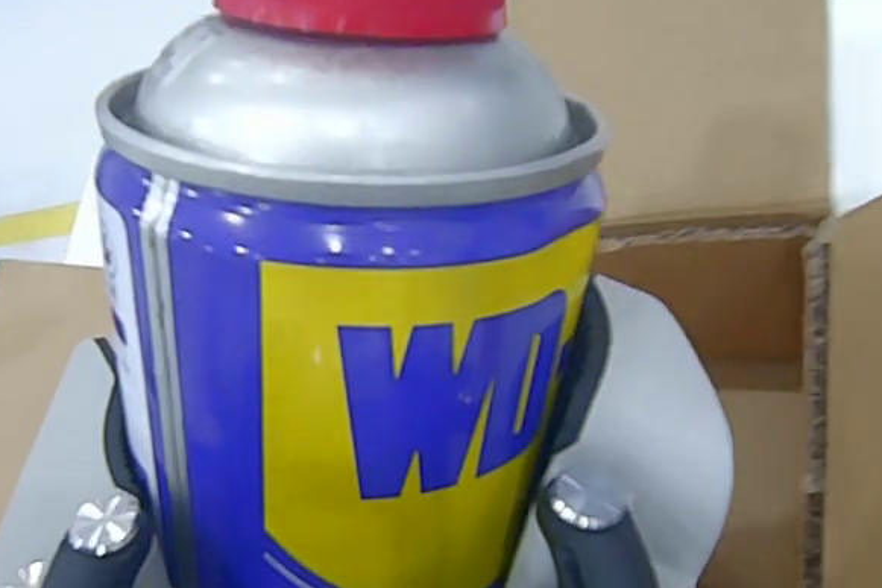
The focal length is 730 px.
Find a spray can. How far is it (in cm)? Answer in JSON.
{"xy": [352, 204], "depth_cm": 6.9}
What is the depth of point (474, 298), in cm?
7.3
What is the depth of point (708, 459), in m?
0.085
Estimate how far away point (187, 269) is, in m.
0.073
